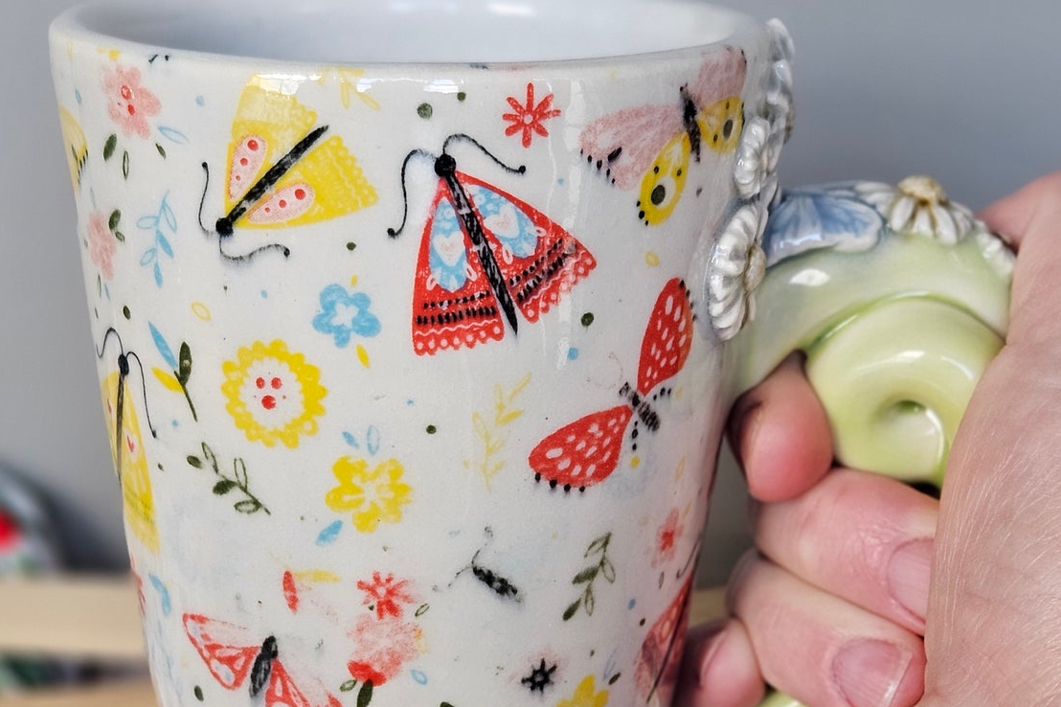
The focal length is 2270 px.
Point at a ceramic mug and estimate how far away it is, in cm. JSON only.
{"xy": [459, 444], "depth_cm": 26.1}
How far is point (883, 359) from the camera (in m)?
0.295
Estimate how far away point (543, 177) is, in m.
0.252
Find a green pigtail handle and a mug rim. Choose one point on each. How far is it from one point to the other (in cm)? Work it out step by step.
Green pigtail handle: at (864, 376), depth ~ 29.7 cm
Mug rim: at (394, 2), depth ~ 31.8 cm
Difference in the image plane ~ 8.3 cm
Depth difference = 31.8 - 29.7 = 2.1 cm
Straight-line distance = sqrt(difference in the image plane**2 + depth difference**2) = sqrt(8.3**2 + 2.1**2) = 8.6 cm
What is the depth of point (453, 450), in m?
0.261
